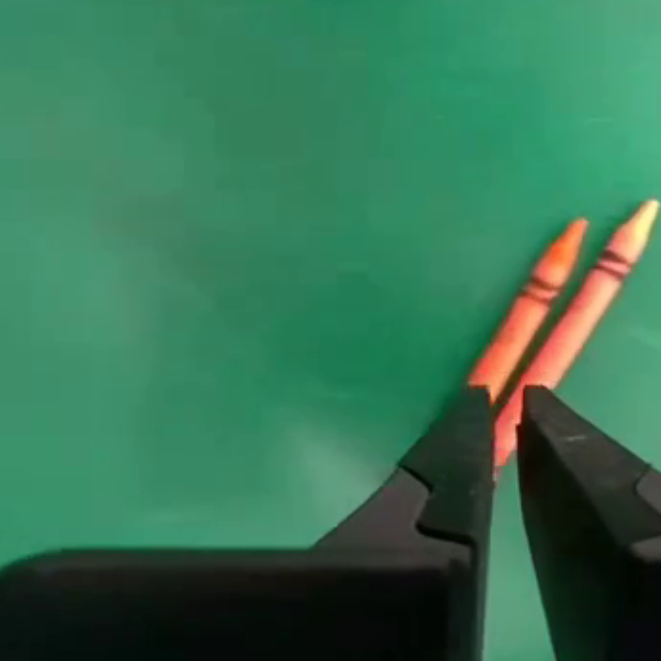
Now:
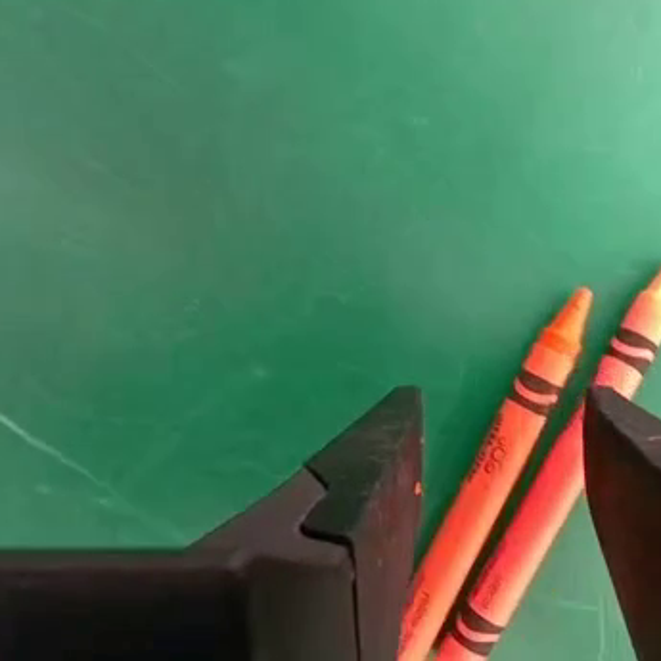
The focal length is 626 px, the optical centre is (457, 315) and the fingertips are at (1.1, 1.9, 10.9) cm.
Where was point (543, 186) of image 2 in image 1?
[555, 144]
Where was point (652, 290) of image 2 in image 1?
[631, 224]
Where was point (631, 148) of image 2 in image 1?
[623, 120]
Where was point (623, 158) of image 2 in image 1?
[616, 127]
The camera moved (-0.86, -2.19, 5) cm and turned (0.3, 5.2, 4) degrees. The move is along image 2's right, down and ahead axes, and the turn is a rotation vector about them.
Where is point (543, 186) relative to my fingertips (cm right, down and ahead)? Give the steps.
Match in image 1: (555, 144)
Lens distortion: small
With the camera's turn undone = (555, 144) rotated by (-0.3, -5.2, -4) degrees = (486, 145)
Disparity in x = 486 - 543 = -57 px
Pixels from centre = 486 - 457 = 29 px
Depth = (focal length * move right - pixels from centre * move ahead) / disparity = (626 * (-0.86) - 29 * 5) / (-57) = (-538.36 - 145) / (-57) = -683.36 / (-57) = 12.0 cm
Right of the camera = (x - centre x) * depth / focal length = (543 - 457) * 12.0 / 626 = 1.6 cm
Down from the camera = (y - centre y) * depth / focal length = (186 - 315) * 12.0 / 626 = -2.5 cm
From the fingertips = (right, down, depth) - fingertips = (1.6, -2.5, 12.0) - (1.1, 1.9, 10.9) = (0.5, -4.4, 1.1) cm
Between the fingers? no
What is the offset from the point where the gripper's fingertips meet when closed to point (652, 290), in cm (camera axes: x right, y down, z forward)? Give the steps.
Match in image 1: (631, 224)
Lens distortion: small
With the camera's turn undone = (631, 224) rotated by (-0.3, -5.2, -4) degrees = (565, 219)
Disparity in x = 565 - 652 = -87 px
Pixels from centre = 565 - 457 = 108 px
Depth = (focal length * move right - pixels from centre * move ahead) / disparity = (626 * (-0.86) - 108 * 5) / (-87) = (-538.36 - 540) / (-87) = -1078.36 / (-87) = 12.4 cm
Right of the camera = (x - centre x) * depth / focal length = (652 - 457) * 12.4 / 626 = 3.9 cm
Down from the camera = (y - centre y) * depth / focal length = (290 - 315) * 12.4 / 626 = -0.5 cm
From the fingertips = (right, down, depth) - fingertips = (3.9, -0.5, 12.4) - (1.1, 1.9, 10.9) = (2.8, -2.4, 1.5) cm
Between the fingers? no
